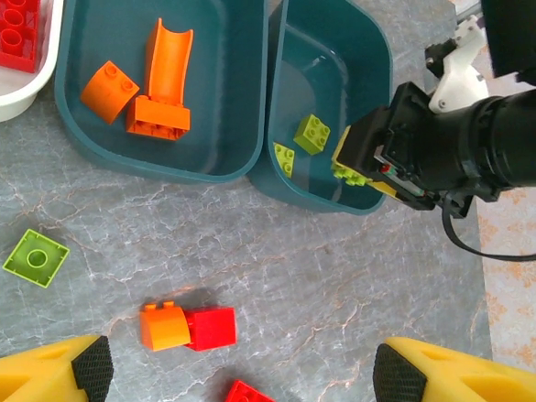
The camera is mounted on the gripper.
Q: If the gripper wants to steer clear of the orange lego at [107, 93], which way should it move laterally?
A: right
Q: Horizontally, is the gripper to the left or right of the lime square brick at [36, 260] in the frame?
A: right
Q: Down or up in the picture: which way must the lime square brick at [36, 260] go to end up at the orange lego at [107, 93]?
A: up
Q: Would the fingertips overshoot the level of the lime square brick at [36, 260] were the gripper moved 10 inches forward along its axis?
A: yes
